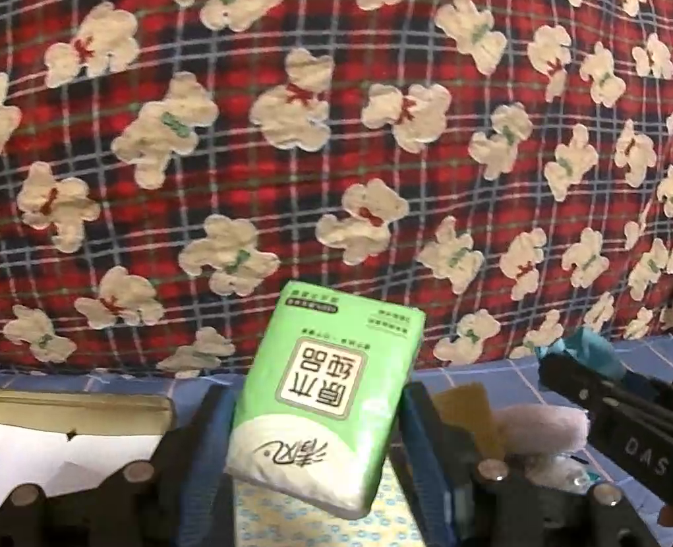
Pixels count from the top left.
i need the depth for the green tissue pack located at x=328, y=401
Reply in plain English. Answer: Somewhere near 4.3 inches.
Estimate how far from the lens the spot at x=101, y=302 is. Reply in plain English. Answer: Its depth is about 11.6 inches.
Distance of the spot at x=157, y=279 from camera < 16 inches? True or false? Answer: true
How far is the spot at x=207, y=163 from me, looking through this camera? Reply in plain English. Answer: Looks like 10.8 inches.
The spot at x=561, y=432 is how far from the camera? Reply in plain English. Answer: It's about 9.0 inches away.
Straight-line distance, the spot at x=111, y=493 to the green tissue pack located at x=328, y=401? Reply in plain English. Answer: Looks like 2.5 inches.
